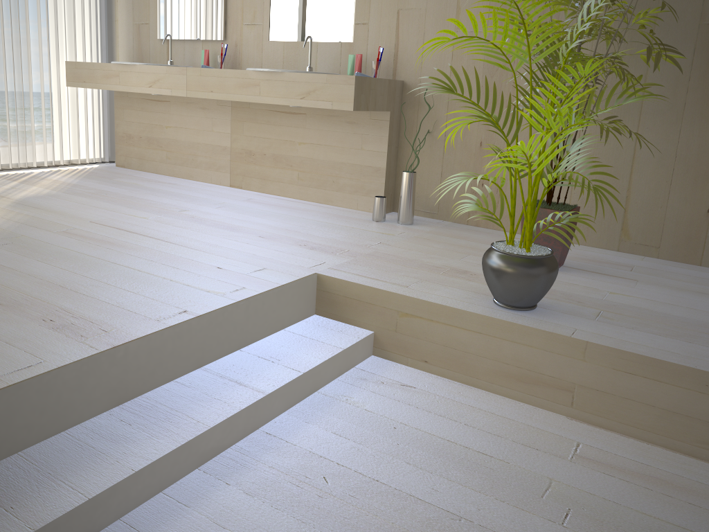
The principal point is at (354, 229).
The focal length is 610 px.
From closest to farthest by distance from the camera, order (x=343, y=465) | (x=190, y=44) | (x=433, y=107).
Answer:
(x=343, y=465), (x=433, y=107), (x=190, y=44)

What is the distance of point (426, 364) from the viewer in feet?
7.18

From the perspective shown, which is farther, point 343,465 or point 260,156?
point 260,156

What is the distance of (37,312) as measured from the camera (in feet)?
5.96

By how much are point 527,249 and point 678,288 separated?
2.89 feet

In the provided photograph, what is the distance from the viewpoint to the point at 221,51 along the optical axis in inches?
167

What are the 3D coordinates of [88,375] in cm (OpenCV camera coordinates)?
(-68, 37, 156)

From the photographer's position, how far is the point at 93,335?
168 cm

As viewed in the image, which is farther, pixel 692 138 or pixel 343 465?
pixel 692 138

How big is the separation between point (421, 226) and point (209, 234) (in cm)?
116

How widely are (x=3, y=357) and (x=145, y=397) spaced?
377mm

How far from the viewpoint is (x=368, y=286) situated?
2.27 metres

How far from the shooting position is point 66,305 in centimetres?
189

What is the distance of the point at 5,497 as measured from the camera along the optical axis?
50.2 inches

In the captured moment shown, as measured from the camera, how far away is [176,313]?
1.88 meters

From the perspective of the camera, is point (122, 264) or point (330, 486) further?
point (122, 264)

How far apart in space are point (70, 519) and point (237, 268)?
1213 millimetres

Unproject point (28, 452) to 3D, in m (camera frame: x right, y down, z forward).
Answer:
(-0.76, 0.52, 1.43)

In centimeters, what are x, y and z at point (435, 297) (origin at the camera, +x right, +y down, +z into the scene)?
(29, 24, 219)

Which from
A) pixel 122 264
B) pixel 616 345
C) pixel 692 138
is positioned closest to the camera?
pixel 616 345

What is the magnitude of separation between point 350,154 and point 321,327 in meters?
1.59

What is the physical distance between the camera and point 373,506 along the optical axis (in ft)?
4.80

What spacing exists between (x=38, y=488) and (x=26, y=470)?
0.08 meters
